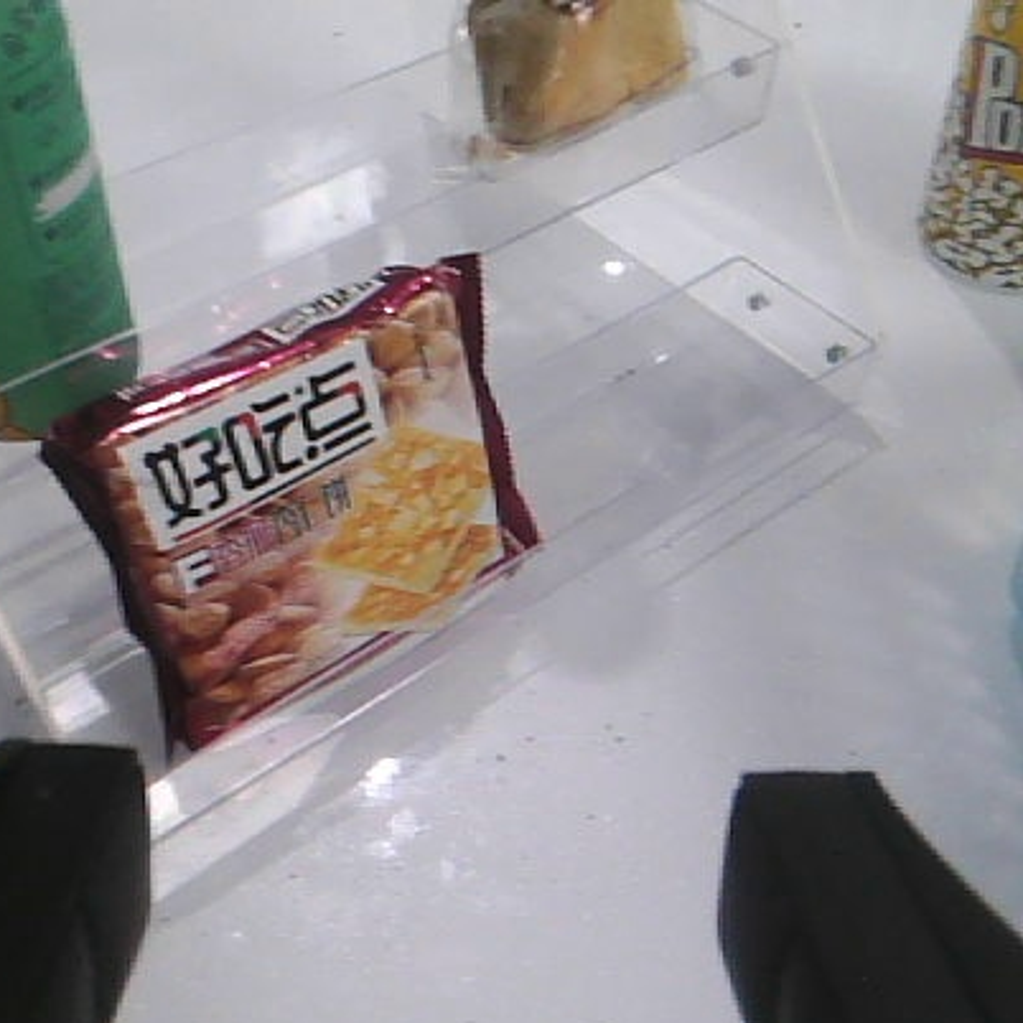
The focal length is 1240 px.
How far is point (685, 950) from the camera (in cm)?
37.3
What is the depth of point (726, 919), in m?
0.112
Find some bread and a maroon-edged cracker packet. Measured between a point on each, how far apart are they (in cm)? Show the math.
Bread: pixel (561, 62), depth ≈ 42.9 cm
Maroon-edged cracker packet: pixel (299, 497), depth ≈ 37.4 cm
Gap in the image plane ≈ 17.3 cm
Depth gap = 42.9 - 37.4 = 5.5 cm
Straight-line distance = √(gap in the image plane² + depth gap²) = √(17.3² + 5.5²) = 18.2 cm
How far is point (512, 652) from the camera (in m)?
0.445
